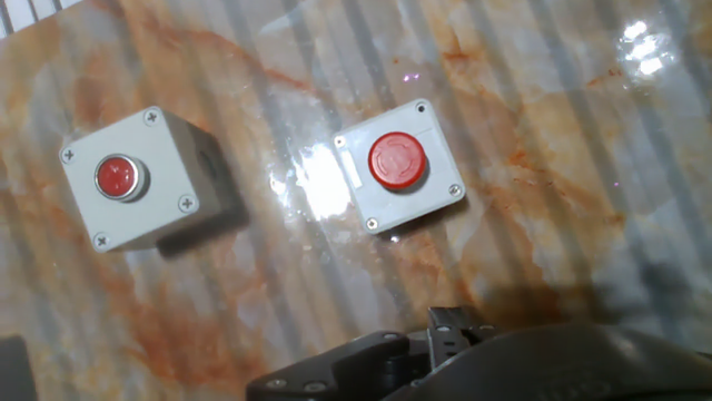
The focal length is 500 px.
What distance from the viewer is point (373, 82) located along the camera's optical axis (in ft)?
1.316

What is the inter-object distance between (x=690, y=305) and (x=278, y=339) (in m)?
0.314

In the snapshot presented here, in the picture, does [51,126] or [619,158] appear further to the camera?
[51,126]

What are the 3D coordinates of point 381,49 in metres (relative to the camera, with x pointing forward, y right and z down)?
(0.402, 0.014, -0.122)

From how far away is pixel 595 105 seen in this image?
389 mm

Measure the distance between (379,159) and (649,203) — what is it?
8.81 inches

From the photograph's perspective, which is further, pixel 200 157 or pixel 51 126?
pixel 51 126

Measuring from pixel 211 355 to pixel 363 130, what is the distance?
8.55 inches

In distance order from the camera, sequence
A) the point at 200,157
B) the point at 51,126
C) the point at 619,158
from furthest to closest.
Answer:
the point at 51,126, the point at 619,158, the point at 200,157

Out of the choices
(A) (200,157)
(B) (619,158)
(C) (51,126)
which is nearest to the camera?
(A) (200,157)

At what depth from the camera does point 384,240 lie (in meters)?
0.395

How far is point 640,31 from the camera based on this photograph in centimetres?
38.9

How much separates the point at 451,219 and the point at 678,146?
180 millimetres

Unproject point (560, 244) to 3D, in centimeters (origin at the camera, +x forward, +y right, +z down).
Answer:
(38.7, 15.1, 3.2)

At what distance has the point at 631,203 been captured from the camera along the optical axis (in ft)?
1.261

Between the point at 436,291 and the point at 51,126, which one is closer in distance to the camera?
the point at 436,291

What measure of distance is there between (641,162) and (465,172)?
0.132 metres

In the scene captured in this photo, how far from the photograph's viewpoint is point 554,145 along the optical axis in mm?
390

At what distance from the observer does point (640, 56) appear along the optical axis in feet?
1.273

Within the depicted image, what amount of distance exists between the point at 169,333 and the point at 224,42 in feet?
0.778

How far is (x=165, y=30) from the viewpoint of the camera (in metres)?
0.413

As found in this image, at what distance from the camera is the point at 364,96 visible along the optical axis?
40.1cm

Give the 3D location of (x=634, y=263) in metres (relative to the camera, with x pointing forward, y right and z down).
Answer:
(0.383, 0.205, 0.046)
